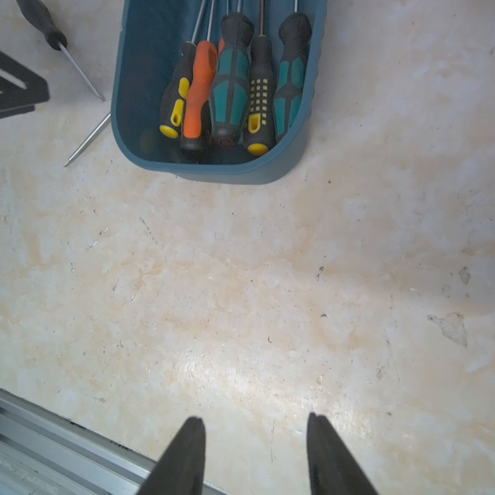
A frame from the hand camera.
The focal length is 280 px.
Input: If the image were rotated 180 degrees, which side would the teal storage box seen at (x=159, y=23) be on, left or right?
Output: right
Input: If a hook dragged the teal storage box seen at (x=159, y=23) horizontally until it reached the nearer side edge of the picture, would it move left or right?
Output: left
